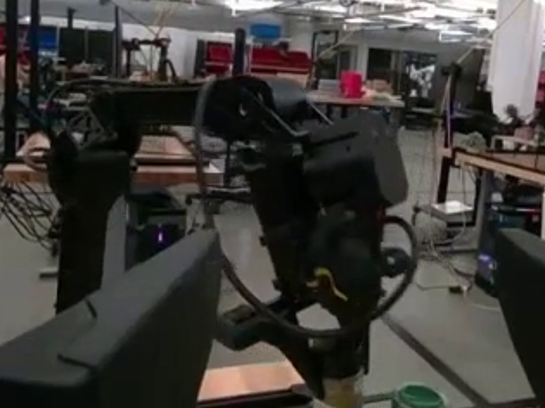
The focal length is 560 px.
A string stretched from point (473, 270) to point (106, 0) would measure 4.09 m.
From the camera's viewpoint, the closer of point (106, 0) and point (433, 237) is point (433, 237).
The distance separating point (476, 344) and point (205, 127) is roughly 2.73 m.
